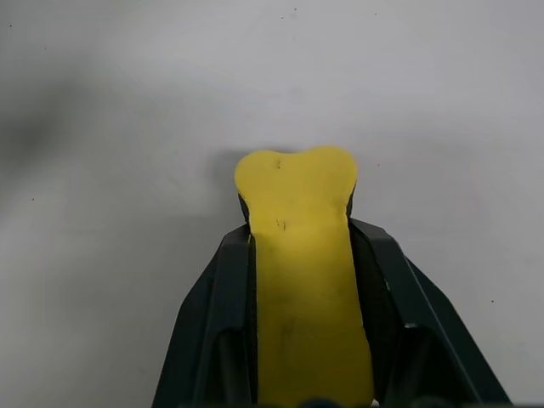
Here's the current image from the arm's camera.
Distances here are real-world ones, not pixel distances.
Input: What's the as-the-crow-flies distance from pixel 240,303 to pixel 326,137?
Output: 8.3 centimeters
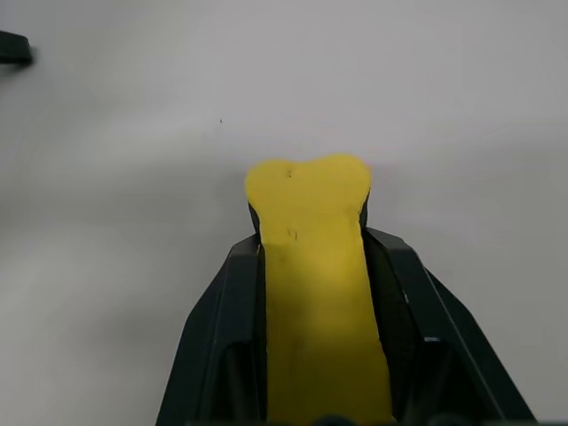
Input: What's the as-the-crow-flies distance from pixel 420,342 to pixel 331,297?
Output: 2.4 centimeters
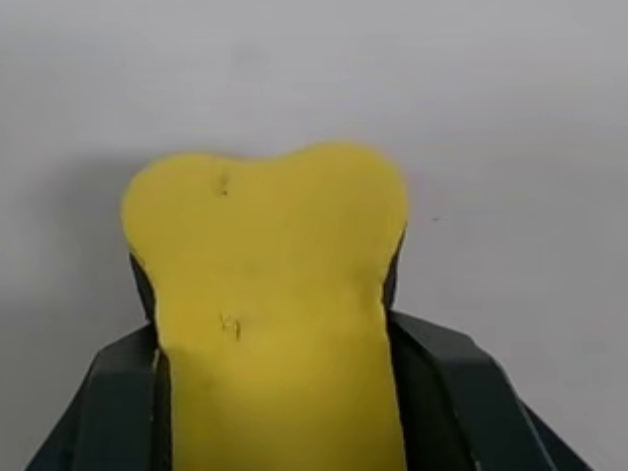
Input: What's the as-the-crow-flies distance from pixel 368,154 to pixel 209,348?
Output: 3.4 centimeters
